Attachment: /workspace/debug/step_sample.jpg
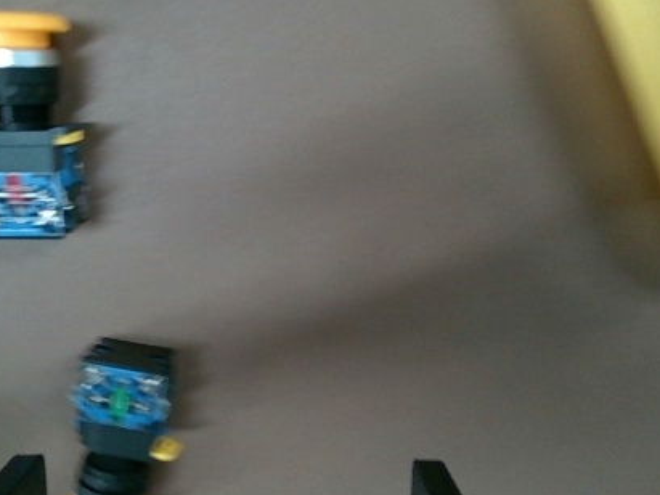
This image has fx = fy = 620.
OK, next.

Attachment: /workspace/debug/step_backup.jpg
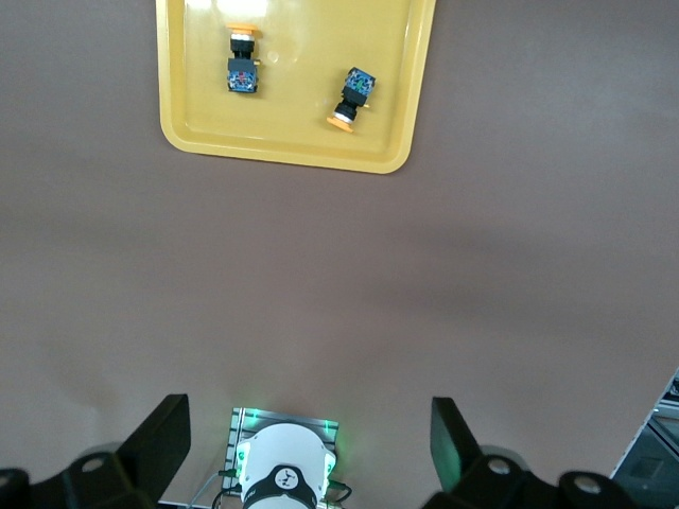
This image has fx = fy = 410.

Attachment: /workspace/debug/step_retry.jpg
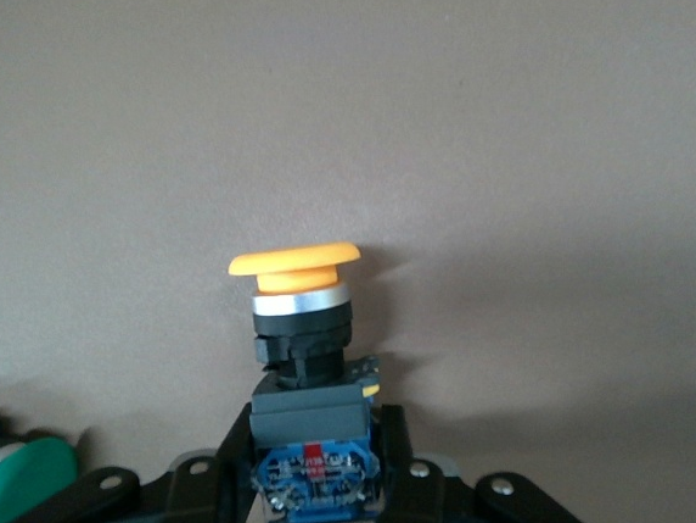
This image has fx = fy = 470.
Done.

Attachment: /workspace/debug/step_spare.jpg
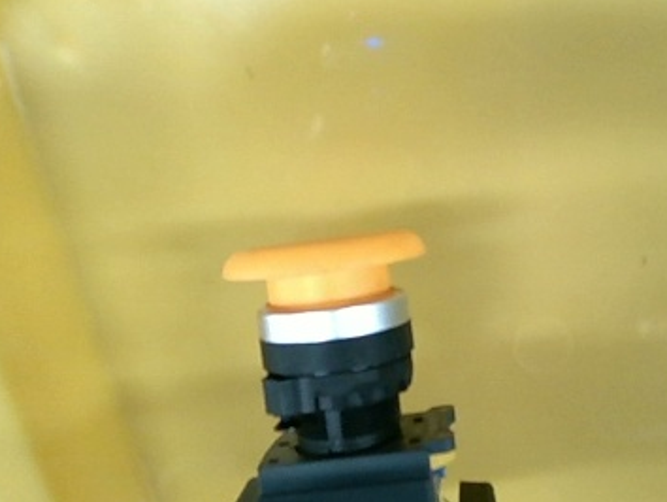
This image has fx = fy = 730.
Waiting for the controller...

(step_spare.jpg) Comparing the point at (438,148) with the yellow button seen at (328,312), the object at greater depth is the point at (438,148).
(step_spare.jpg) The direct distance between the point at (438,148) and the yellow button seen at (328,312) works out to 0.057 meters.
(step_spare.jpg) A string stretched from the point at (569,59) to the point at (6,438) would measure 0.155 meters.
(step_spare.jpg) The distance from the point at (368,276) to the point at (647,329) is 0.088 meters.
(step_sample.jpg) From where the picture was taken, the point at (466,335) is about 0.266 meters away.
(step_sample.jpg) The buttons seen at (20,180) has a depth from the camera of 0.211 meters.
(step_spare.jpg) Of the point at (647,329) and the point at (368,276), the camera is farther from the point at (647,329).
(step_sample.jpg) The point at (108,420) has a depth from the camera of 0.232 meters.
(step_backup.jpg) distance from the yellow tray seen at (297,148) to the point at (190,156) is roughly 0.153 meters
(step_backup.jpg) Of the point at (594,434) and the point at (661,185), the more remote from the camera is the point at (594,434).
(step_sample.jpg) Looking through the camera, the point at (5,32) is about 0.200 meters away.
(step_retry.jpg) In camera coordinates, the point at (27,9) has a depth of 0.191 meters.
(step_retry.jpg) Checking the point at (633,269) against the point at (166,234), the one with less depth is the point at (633,269).
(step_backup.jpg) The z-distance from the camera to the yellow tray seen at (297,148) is 0.575 meters.
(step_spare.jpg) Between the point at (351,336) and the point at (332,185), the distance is 0.053 meters.
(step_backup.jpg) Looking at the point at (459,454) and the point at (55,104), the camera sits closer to the point at (459,454).
